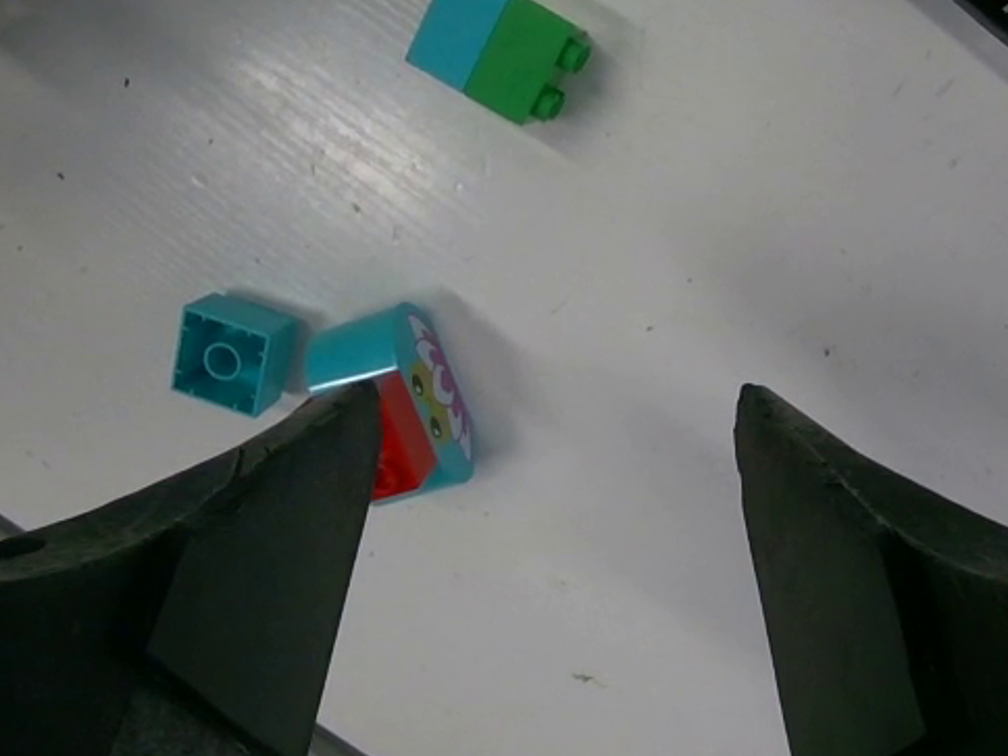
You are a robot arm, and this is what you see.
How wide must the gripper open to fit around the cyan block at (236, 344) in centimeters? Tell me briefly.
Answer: Approximately 3.7 cm.
